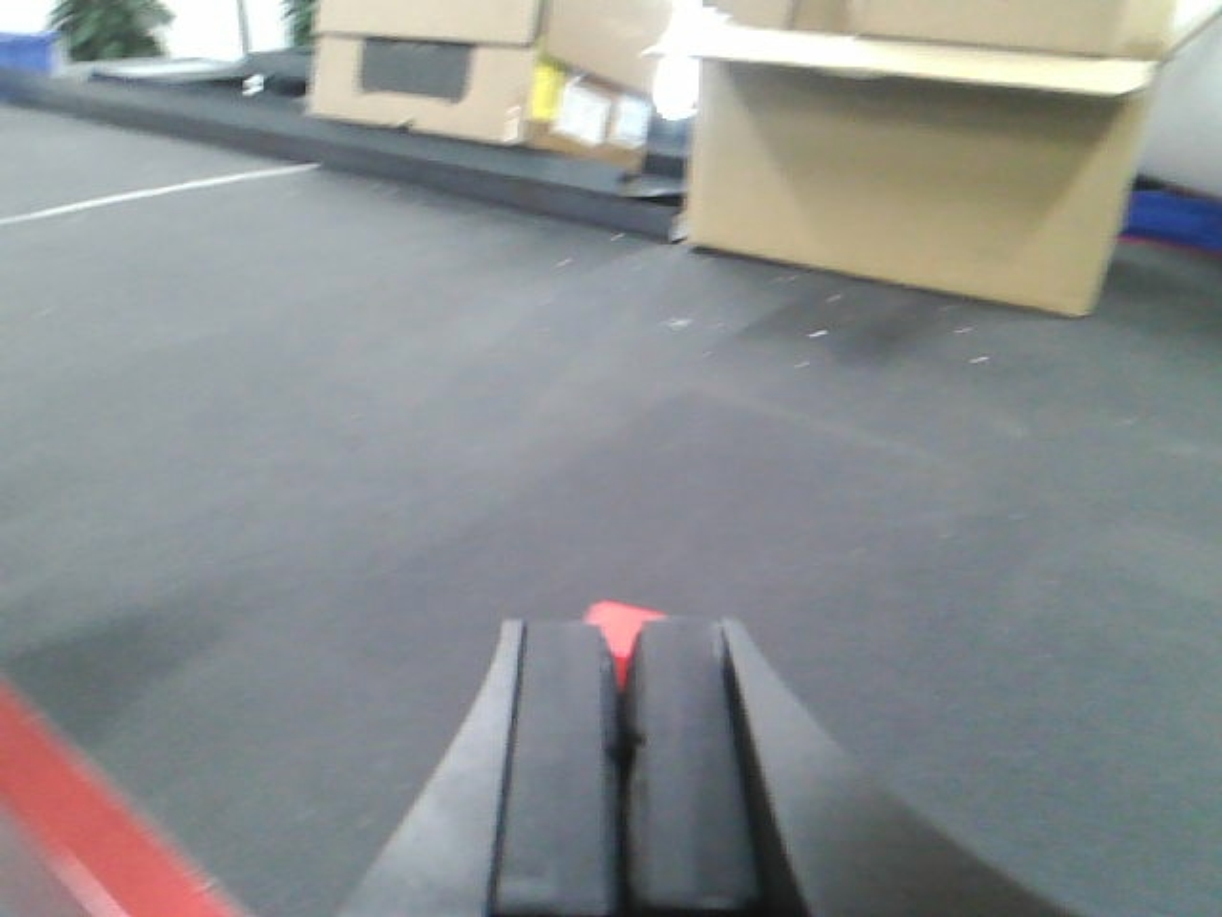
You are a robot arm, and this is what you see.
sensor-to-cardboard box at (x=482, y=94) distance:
125cm.
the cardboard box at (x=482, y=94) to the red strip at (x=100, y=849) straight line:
107cm.
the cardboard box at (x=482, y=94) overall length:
50cm.
